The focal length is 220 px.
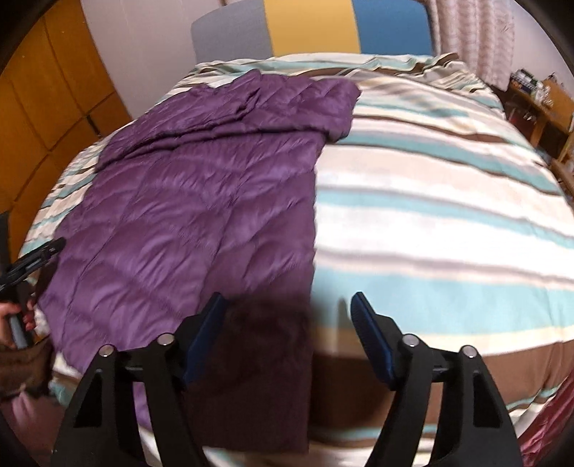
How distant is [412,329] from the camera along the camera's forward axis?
11.9 cm

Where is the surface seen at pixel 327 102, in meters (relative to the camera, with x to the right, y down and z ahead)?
(0.055, -0.178, 0.259)

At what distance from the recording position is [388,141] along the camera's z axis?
238 millimetres

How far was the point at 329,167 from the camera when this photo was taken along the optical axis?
8.76 inches

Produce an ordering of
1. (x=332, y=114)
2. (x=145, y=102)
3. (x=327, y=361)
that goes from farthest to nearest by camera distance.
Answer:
(x=145, y=102)
(x=332, y=114)
(x=327, y=361)

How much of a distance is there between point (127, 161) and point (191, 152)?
15.6 centimetres

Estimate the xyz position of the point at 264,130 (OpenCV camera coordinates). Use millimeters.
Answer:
(-28, -129, 254)

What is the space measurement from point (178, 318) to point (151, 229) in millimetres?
97

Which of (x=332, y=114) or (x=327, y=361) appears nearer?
(x=327, y=361)

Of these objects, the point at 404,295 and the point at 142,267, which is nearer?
the point at 404,295

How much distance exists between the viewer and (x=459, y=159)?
0.203 metres

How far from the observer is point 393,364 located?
0.061m

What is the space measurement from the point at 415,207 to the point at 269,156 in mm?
155

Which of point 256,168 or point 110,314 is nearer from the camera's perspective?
point 110,314

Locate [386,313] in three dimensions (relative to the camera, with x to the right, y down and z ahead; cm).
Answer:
(6.6, 5.3, 13.0)

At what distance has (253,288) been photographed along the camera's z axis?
5.70 inches

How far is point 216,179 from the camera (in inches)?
8.65

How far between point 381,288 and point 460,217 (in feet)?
0.368

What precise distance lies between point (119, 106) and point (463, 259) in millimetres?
2063

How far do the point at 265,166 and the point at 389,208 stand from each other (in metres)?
0.126

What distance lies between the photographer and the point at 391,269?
14.7cm

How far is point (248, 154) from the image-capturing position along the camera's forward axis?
23.4 cm

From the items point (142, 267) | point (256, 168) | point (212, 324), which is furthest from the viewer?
point (256, 168)
